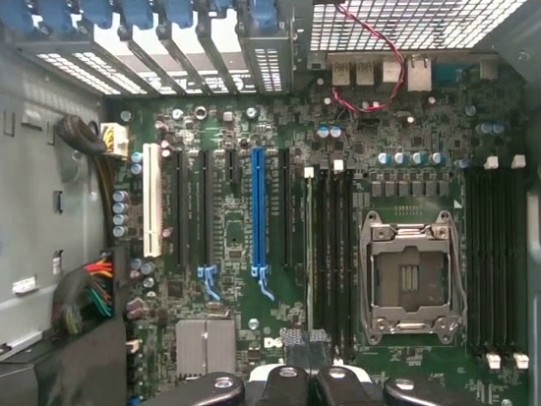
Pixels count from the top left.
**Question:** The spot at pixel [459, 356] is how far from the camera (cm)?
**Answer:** 29.7 cm.

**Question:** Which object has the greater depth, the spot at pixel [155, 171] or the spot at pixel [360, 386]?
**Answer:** The spot at pixel [155, 171].

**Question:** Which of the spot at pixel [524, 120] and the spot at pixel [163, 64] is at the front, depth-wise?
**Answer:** The spot at pixel [163, 64].

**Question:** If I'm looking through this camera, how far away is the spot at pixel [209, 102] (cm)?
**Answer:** 30.9 cm.

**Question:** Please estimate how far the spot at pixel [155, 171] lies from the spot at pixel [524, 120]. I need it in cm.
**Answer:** 28.7 cm.

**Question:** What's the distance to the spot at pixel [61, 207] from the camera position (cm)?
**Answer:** 25.8 cm.

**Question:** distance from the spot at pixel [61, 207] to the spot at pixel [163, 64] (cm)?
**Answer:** 11.6 cm.

